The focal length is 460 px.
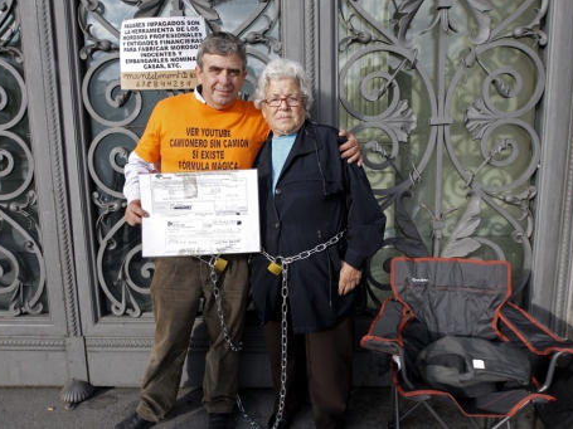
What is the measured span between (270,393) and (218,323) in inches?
34.9

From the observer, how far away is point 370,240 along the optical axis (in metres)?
2.49

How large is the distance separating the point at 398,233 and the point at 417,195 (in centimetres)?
31

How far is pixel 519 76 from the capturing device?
3.15 m

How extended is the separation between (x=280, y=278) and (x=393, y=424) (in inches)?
49.9

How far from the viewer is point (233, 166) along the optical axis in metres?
2.59

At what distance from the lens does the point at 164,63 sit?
301 cm

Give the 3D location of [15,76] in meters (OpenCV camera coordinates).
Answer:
(-1.87, -0.96, 3.09)

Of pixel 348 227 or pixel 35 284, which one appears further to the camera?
pixel 35 284

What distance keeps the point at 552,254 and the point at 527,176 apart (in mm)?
572

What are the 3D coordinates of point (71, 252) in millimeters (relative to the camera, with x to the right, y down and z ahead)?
(-1565, 275, 3260)

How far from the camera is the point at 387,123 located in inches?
126

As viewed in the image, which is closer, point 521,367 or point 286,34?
point 521,367

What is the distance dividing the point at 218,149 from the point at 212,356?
134 centimetres

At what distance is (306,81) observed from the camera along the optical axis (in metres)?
2.49

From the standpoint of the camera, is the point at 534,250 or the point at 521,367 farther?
the point at 534,250

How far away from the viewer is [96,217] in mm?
3302

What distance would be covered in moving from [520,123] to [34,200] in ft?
11.4

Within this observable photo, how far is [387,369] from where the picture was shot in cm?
327

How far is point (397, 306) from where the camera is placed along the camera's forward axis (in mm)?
2828

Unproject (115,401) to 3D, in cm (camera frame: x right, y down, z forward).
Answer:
(-124, 136, 326)
